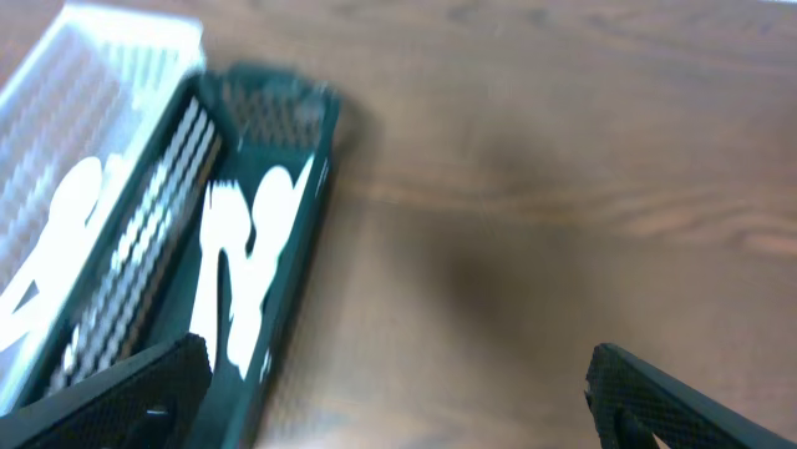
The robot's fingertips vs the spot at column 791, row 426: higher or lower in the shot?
The robot's fingertips are higher in the shot.
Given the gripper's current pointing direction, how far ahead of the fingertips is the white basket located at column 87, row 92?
Around 30.3 centimeters to go.
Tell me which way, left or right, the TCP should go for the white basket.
Easy: left.
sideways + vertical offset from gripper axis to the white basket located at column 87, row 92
It's 27.9 centimeters to the left and 2.8 centimeters up.
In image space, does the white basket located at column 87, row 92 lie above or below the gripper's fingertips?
In the photo, the white basket located at column 87, row 92 is above the gripper's fingertips.
